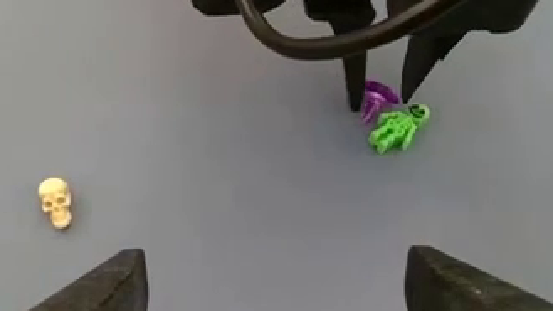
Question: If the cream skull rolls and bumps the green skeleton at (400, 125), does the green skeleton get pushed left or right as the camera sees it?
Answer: right

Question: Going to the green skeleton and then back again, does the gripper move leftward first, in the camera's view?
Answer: no

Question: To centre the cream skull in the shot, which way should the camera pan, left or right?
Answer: left

